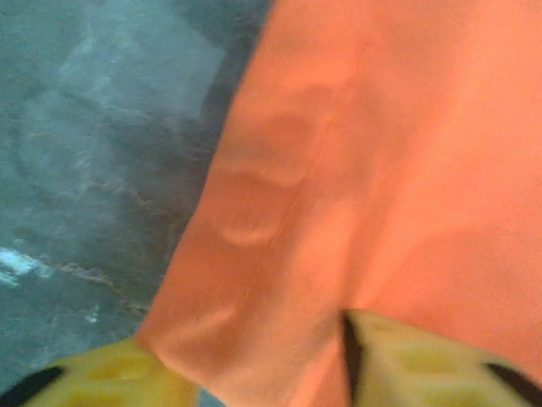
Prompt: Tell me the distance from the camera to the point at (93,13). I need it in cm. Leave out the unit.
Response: 8.8

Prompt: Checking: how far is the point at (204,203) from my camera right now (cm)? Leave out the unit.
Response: 10.0

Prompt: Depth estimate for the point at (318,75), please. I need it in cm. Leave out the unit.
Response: 9.7

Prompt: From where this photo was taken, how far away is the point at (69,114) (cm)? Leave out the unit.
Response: 8.9

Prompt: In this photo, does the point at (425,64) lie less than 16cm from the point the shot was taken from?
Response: yes

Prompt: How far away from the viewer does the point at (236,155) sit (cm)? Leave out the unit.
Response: 9.6

